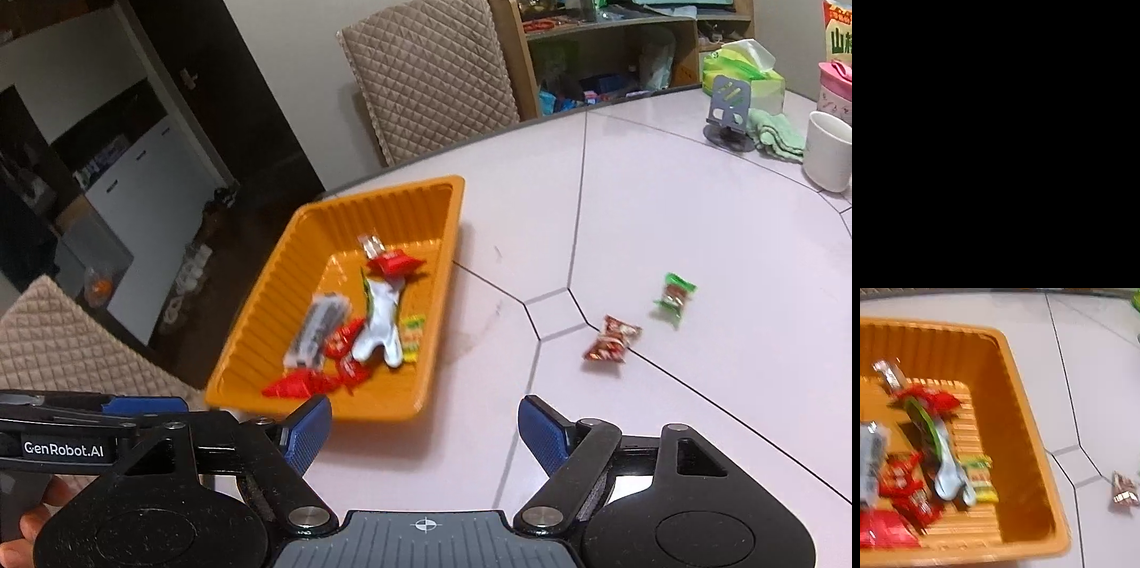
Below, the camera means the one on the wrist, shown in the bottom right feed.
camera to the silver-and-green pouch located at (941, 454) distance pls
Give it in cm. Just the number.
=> 33.0
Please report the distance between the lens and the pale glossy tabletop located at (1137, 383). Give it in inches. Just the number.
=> 23.2
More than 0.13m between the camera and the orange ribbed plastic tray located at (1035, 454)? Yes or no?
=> yes
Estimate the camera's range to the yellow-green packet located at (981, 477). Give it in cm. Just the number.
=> 34.9
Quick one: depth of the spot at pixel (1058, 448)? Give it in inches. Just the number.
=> 16.9
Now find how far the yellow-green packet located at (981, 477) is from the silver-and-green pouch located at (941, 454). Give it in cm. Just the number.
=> 4.6
